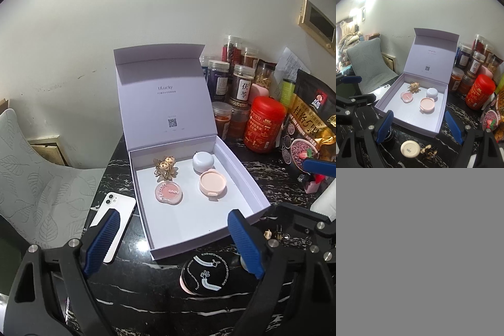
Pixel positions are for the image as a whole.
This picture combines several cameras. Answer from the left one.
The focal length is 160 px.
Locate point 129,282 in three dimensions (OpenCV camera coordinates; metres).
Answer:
(-0.065, 0.189, 0.209)

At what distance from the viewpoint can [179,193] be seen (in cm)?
32.1

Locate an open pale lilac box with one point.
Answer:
(197,222)

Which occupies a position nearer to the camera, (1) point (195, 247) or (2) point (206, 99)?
(1) point (195, 247)

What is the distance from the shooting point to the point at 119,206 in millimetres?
306

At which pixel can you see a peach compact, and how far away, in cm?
[212,184], 32.1 cm

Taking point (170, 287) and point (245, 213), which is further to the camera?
point (245, 213)

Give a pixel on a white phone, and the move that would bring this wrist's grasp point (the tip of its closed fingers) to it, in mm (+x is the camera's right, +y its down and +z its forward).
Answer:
(122, 208), offset (-96, 48, 171)

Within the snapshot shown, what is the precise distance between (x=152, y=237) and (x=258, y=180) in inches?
11.24

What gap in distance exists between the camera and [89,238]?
7.7cm

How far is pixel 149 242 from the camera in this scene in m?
0.219

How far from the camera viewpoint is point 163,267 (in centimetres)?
22.8

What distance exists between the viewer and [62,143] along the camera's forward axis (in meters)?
0.720

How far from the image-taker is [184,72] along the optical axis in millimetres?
351

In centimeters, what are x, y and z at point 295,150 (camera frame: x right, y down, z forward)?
(33.7, -4.5, 31.9)

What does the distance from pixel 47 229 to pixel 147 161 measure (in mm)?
578

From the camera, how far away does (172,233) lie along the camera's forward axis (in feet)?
0.886

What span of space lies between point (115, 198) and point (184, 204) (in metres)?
0.143

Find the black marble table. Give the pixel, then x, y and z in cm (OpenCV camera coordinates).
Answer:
[133, 297], at (-5.9, 20.9, 18.9)

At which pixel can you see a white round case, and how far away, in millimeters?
(203,161), 346 millimeters

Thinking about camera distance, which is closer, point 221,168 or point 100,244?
point 100,244

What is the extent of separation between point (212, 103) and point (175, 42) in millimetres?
242

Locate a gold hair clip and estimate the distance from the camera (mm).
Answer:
[165, 166], 333 mm
